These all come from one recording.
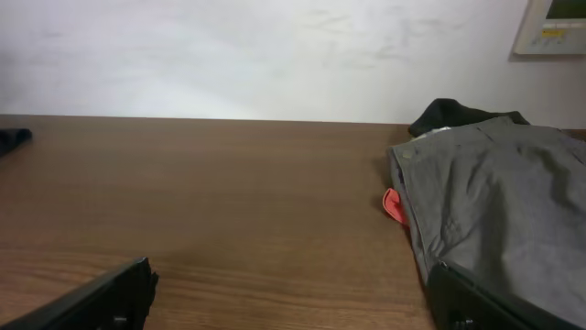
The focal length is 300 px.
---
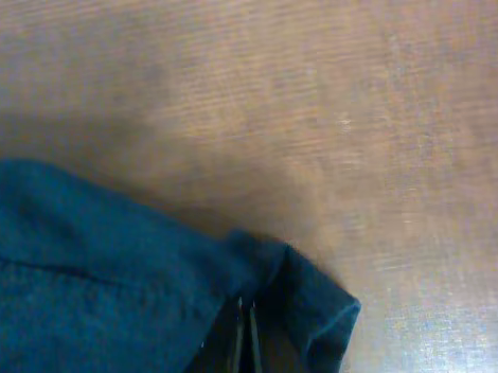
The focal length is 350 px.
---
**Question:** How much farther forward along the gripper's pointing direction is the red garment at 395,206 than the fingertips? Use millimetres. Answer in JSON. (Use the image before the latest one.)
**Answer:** {"value_mm": 243}

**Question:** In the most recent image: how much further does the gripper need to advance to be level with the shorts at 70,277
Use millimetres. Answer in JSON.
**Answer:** {"value_mm": 18}

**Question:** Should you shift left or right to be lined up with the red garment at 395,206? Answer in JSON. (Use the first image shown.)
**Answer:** {"value": "right"}

